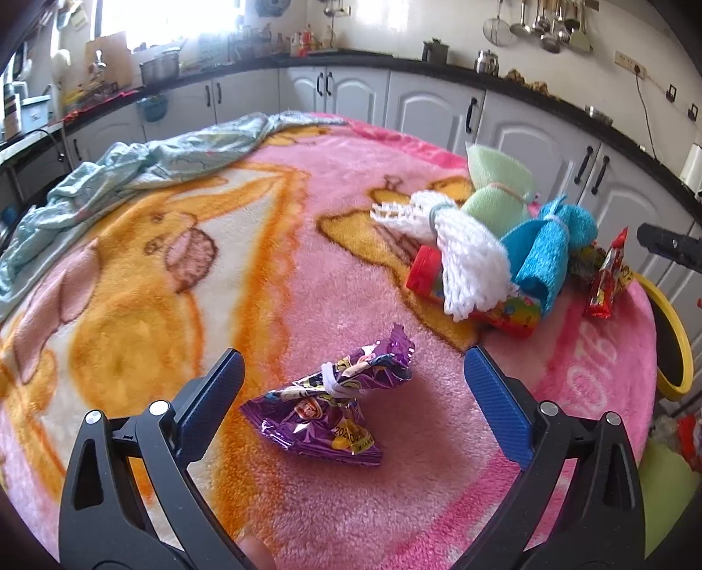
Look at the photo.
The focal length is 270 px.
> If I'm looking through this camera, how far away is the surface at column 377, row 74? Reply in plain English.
The distance from the camera to the surface at column 377, row 74 comes out to 856 mm.
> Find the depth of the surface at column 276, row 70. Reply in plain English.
The distance from the camera to the surface at column 276, row 70 comes out to 1212 mm.
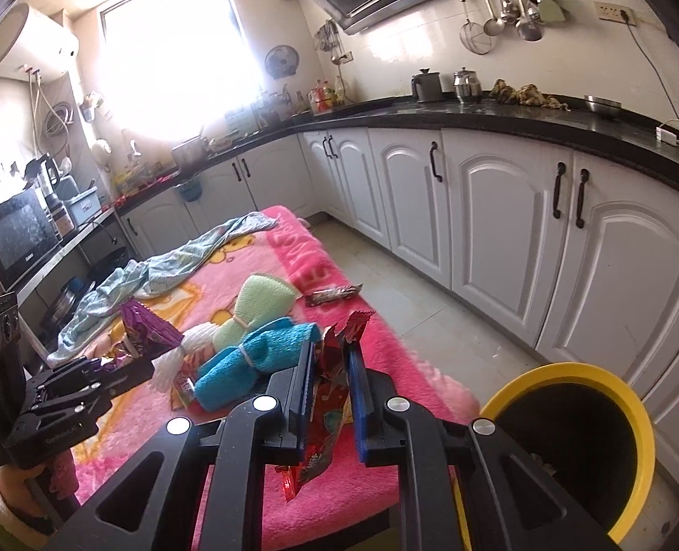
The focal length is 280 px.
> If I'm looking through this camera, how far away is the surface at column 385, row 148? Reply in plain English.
The distance from the camera to the surface at column 385, row 148 comes out to 962 mm.
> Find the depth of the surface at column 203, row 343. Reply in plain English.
The distance from the camera to the surface at column 203, row 343 comes out to 346 mm.
